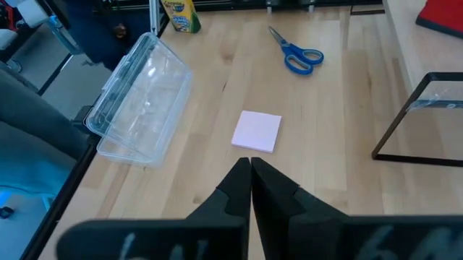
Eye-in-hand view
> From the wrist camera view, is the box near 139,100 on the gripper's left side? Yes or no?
Yes
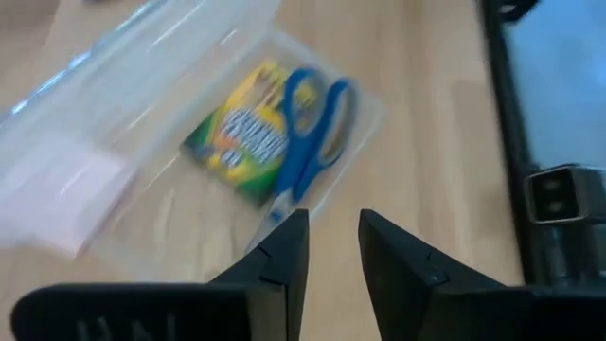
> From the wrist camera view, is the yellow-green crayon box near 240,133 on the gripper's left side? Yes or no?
Yes
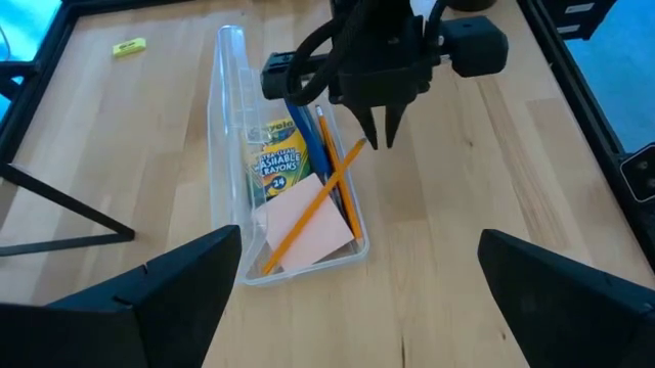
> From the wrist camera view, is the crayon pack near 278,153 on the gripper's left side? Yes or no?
Yes
